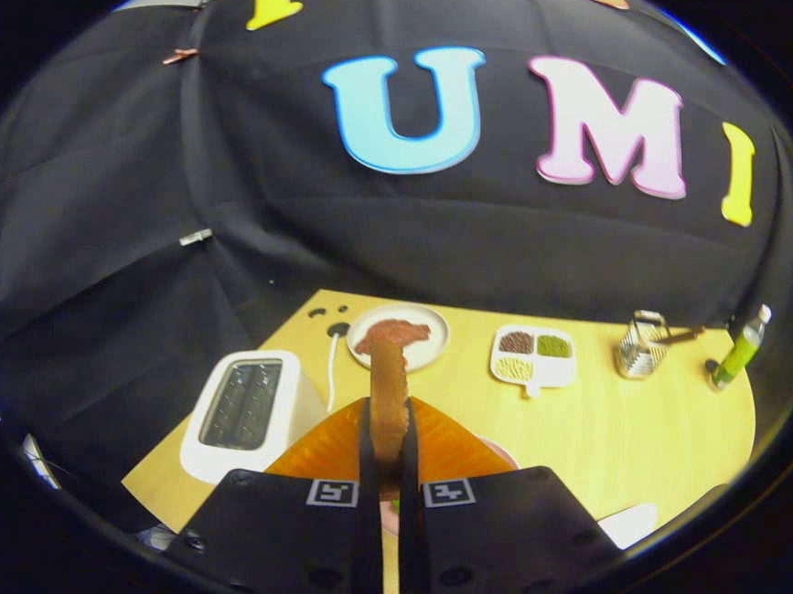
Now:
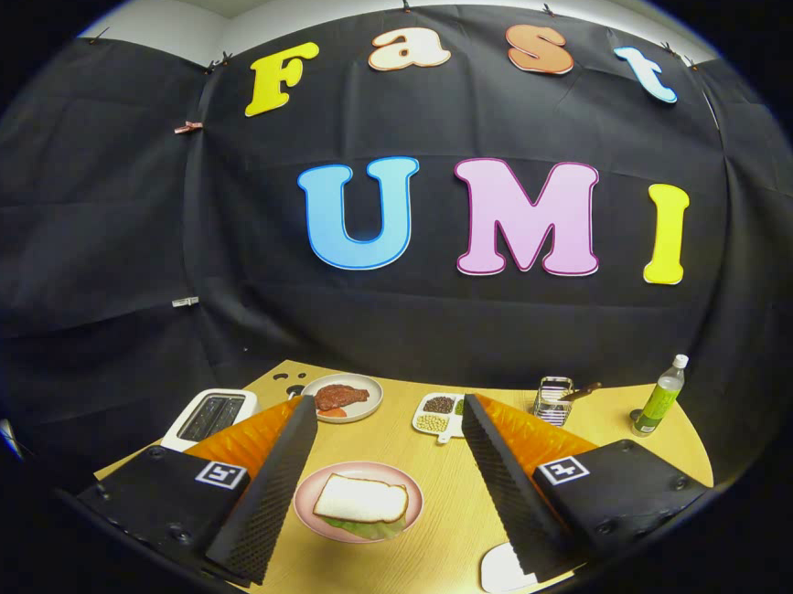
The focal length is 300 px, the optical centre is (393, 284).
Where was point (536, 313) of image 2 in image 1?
[622, 236]
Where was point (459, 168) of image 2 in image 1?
[534, 63]
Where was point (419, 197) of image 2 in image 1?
[486, 93]
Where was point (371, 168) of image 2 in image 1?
[421, 58]
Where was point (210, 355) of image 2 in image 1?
[232, 295]
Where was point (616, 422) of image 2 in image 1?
[695, 372]
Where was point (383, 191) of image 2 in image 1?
[439, 82]
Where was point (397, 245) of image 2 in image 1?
[462, 141]
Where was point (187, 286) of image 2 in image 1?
[196, 218]
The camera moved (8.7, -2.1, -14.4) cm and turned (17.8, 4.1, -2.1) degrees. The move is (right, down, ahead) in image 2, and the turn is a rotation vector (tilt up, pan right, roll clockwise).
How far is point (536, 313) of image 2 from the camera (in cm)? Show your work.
In image 1: (622, 236)
Lens distortion: too large to triangulate
Estimated depth ≈ 64.8 cm
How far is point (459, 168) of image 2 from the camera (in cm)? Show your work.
In image 1: (534, 63)
Lens distortion: too large to triangulate
Estimated depth ≈ 61.8 cm
